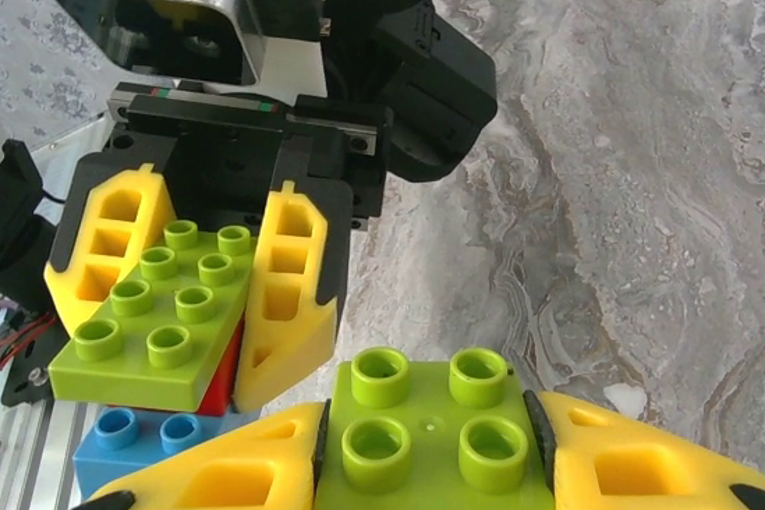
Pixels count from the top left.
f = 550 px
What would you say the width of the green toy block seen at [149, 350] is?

0.031 m.

